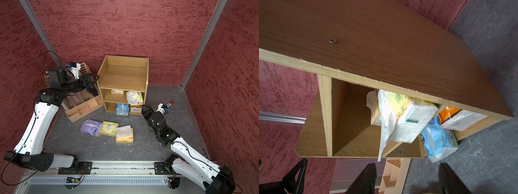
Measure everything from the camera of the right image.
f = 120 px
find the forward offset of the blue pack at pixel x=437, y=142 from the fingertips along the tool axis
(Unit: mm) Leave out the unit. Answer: 183
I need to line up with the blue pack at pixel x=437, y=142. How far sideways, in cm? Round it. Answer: right: 9
